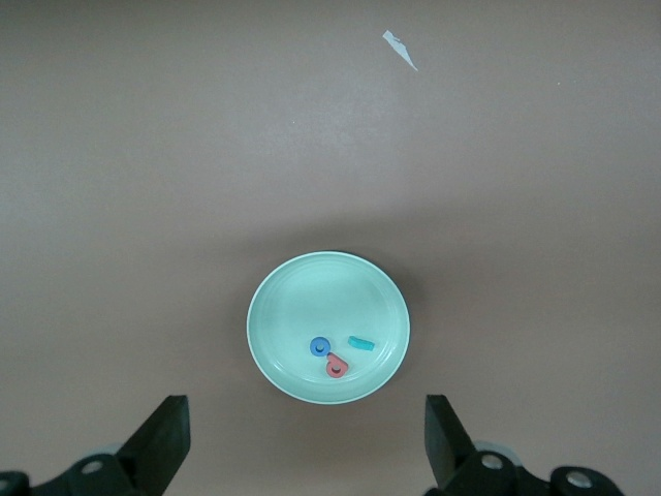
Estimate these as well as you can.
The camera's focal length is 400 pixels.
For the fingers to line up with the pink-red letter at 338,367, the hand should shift 1.6 cm right.
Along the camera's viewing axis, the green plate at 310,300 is 49.9 cm out.
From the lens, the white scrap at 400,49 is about 44.4 cm away.
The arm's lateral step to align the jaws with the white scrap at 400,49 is 8.4 cm right.
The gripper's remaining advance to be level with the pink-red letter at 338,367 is 34.0 cm.
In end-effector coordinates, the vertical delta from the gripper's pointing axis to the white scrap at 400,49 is 26.3 cm up.
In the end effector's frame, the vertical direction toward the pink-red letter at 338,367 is down.
